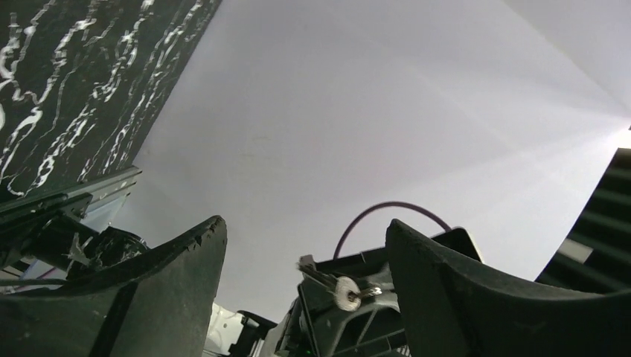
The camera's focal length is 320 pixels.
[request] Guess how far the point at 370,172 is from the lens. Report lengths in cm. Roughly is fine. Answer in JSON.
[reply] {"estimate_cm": 75}
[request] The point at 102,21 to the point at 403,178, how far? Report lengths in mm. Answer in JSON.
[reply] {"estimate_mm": 634}
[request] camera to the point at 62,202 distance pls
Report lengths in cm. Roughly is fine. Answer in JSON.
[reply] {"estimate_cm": 44}
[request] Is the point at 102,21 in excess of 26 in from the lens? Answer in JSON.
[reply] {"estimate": false}
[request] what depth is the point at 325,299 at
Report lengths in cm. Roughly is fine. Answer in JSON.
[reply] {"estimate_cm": 19}
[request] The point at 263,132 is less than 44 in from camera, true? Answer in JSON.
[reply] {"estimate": true}
